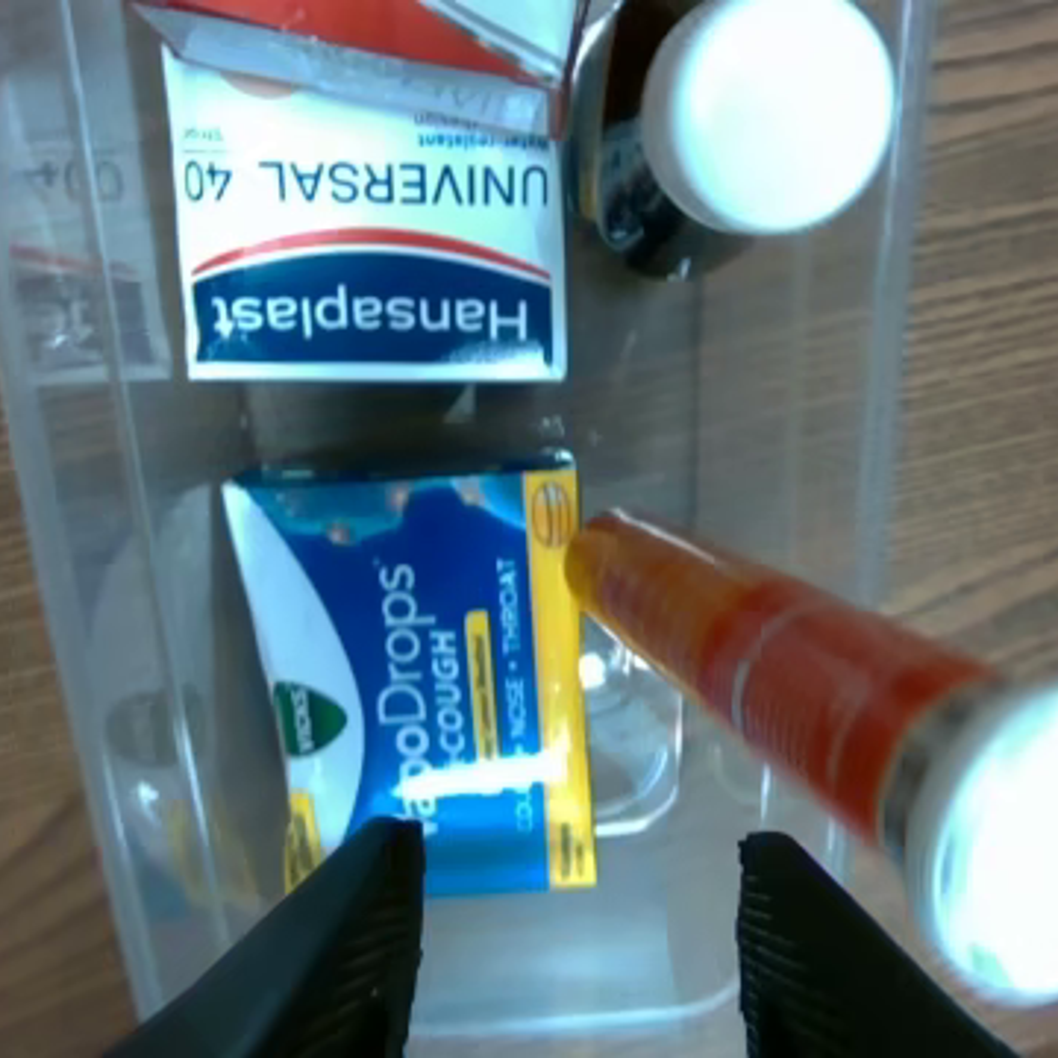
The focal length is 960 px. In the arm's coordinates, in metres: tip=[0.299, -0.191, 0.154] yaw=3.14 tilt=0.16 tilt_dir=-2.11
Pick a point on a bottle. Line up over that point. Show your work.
Bottle: pixel (733, 89)
Going straight down, the gripper lands at: (527, 509)
Gap right in the picture ~ 0.023 m
Gap up in the picture ~ 0.077 m
Picture right, in the arm's axes = (cos(yaw), sin(yaw)) = (cos(3.14), sin(3.14)) = (-1.000, 0.002)
Picture up, in the arm's axes = (-sin(yaw), cos(yaw)) = (-0.002, -1.000)
Move = gap right * picture right + gap up * picture up = 0.023 * (-1.000, 0.002) + 0.077 * (-0.002, -1.000) = (-0.023, -0.077) m
Target = tip + move = (0.299, -0.191) + (-0.023, -0.077) = (0.276, -0.268) m
Length of the move = sqrt((-0.023)**2 + (-0.077)**2) = 0.080 m
Lined up already (within 0.02 m)? 0.080 >= 0.02, so no
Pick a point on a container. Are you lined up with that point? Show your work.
Container: pixel (721, 407)
Going straight down, the gripper lands at: (527, 509)
Gap right in the picture ~ 0.051 m
Gap up in the picture ~ 0.015 m
Picture right, in the arm's axes = (cos(yaw), sin(yaw)) = (cos(3.14), sin(3.14)) = (-1.000, 0.002)
Picture up, in the arm's axes = (-sin(yaw), cos(yaw)) = (-0.002, -1.000)
Move = gap right * picture right + gap up * picture up = 0.051 * (-1.000, 0.002) + 0.015 * (-0.002, -1.000) = (-0.051, -0.015) m
Target = tip + move = (0.299, -0.191) + (-0.051, -0.015) = (0.248, -0.206) m
Length of the move = sqrt((-0.051)**2 + (-0.015)**2) = 0.053 m
Lined up (within 0.02 m)? 0.053 >= 0.02, so no
